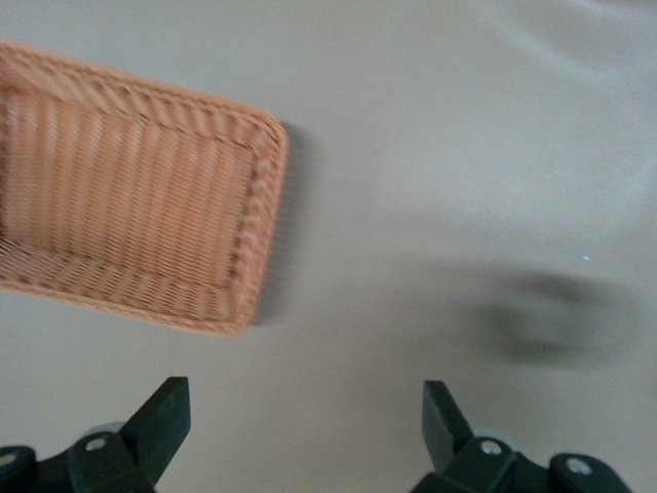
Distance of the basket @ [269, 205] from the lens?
approximately 412 millimeters
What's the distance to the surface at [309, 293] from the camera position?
approximately 498 millimeters
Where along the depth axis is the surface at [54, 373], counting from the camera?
approximately 498 millimeters
